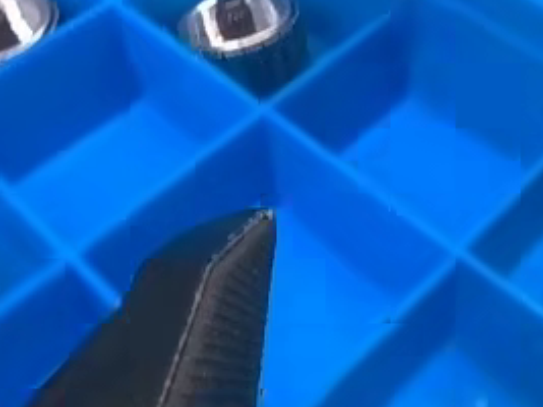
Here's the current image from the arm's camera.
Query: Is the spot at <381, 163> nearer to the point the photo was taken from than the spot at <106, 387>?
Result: No.
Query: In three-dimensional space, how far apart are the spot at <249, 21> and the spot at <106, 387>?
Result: 16.2 cm.
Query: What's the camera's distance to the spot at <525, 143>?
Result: 19.4 cm.
